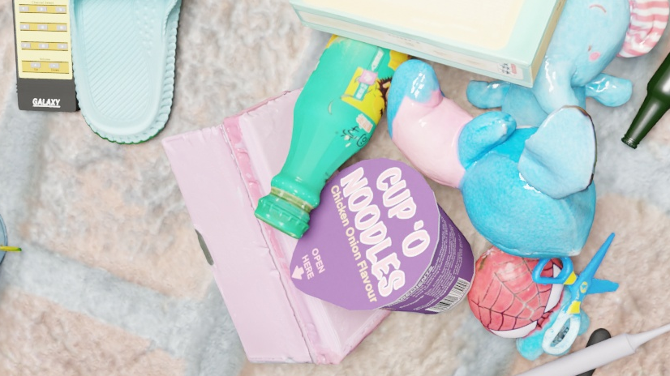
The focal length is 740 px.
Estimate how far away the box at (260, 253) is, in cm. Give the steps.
Edge pixels: (228, 117), (330, 364)
Physical span ≈ 24.3 cm
Span in the image = sqrt((330 - 228)^2 + (364 - 117)^2) = 267 px
Depth = focal length * physical span / span in the image = 740 * 24.3 / 267 = 67.3 cm
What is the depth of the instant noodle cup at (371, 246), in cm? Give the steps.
Edge pixels: (290, 260), (473, 258)
Physical span ≈ 15.4 cm
Span in the image = sqrt((473 - 290)^2 + (260 - 258)^2) = 183 px
Depth = focal length * physical span / span in the image = 740 * 15.4 / 183 = 62.3 cm
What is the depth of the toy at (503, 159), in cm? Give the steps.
Edge pixels: (388, 130), (595, 195)
Physical span ≈ 16.6 cm
Span in the image = sqrt((595 - 388)^2 + (195 - 130)^2) = 217 px
Depth = focal length * physical span / span in the image = 740 * 16.6 / 217 = 56.6 cm
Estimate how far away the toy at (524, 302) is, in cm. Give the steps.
Edge pixels: (475, 261), (565, 304)
Physical span ≈ 8.9 cm
Span in the image = sqrt((565 - 475)^2 + (304 - 261)^2) = 100 px
Depth = focal length * physical span / span in the image = 740 * 8.9 / 100 = 65.9 cm
